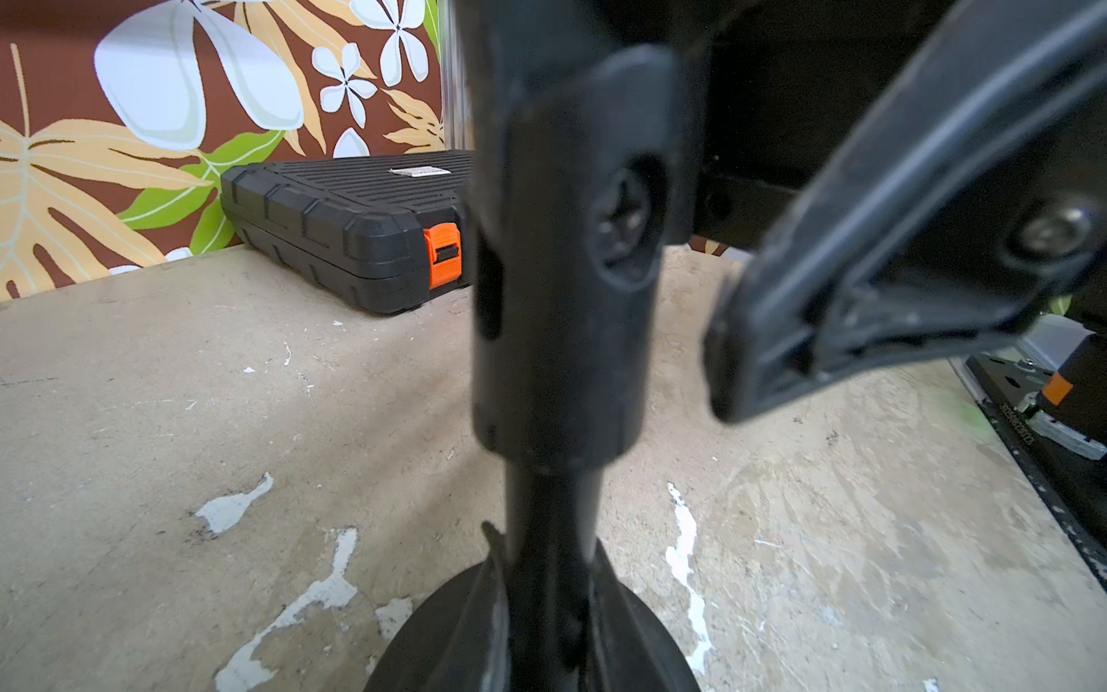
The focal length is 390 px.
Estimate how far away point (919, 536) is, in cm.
20.1
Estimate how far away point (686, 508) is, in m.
0.202
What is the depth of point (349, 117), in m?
0.560
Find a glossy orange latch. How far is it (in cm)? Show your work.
Location: (444, 236)
Endpoints: (441, 224), (447, 282)
Size in pixels = √((447 - 441)² + (282 - 224)²) = 58 px
True size ≈ 4.9 cm
Distance from the camera = focal length × true size / size in pixels = 390 × 4.9 / 58 = 32.9 cm
